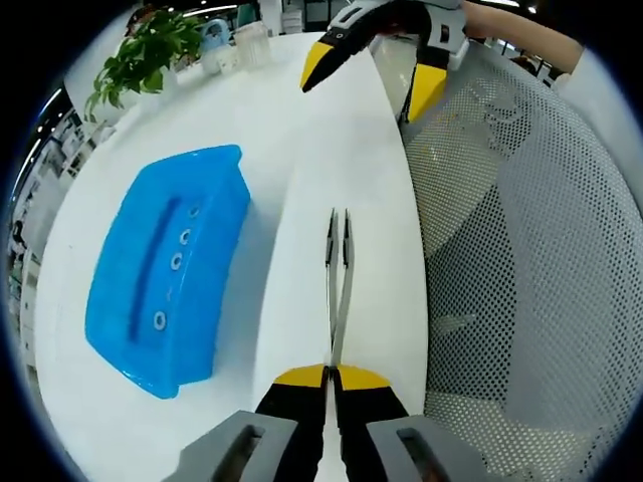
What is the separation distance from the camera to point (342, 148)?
0.20 metres

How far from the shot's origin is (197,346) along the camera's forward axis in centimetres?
10.0

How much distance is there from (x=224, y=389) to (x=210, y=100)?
18.55 inches

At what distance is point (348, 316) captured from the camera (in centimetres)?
13.5

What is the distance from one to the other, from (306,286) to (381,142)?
176mm

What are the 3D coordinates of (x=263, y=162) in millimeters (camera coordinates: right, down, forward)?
(-70, -101, 191)

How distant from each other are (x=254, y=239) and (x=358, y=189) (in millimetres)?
96

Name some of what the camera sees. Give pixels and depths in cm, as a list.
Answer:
- blue container [166,271]: 14.2 cm
- tweezers [345,293]: 14.1 cm
- white tabletop [342,141]: 20.2 cm

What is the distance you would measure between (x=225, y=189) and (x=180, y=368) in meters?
0.11

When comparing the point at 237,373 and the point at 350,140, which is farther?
the point at 350,140

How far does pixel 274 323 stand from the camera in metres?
0.13

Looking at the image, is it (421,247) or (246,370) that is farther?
(421,247)

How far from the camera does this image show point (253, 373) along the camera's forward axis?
120mm

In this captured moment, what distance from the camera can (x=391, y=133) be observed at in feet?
0.69

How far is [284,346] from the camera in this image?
128 millimetres

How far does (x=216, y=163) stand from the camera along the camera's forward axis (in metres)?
0.14

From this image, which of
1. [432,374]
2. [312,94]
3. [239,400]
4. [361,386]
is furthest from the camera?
[312,94]

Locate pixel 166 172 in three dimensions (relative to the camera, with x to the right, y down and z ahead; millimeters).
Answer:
(-155, -83, 139)
